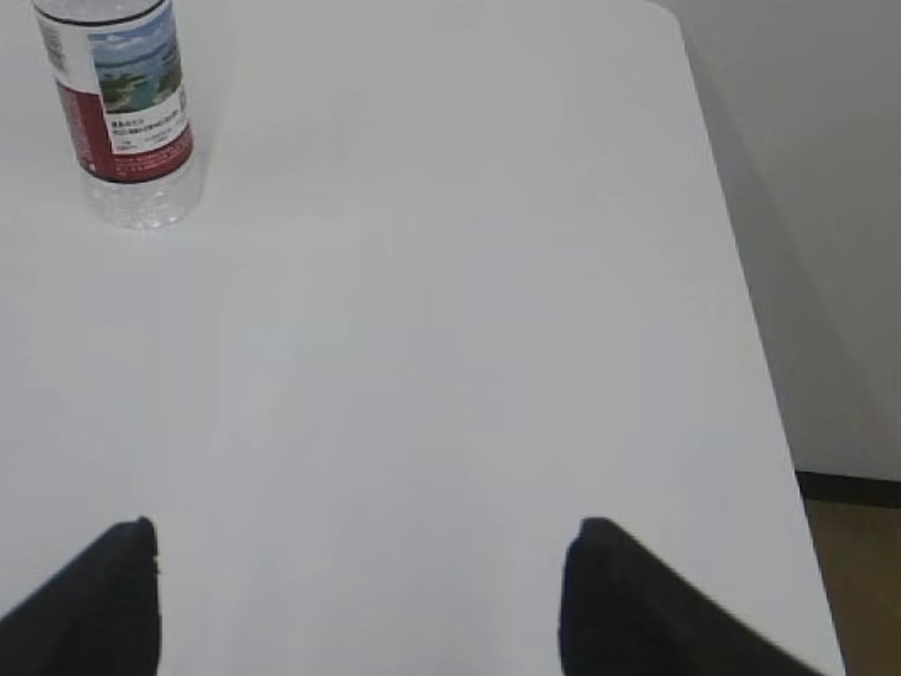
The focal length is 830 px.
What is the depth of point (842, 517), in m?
1.24
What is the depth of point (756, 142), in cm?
73.8
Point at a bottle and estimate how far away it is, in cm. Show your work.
Position in the image: (114, 51)
Edge pixels: (66, 118), (184, 99)
Size in the image = √((184 − 66)² + (118 − 99)²) = 120 px
True size ≈ 5.9 cm
Distance from the camera = focal length × true size / size in the image = 830 × 5.9 / 120 = 40.8 cm
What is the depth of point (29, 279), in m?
0.44
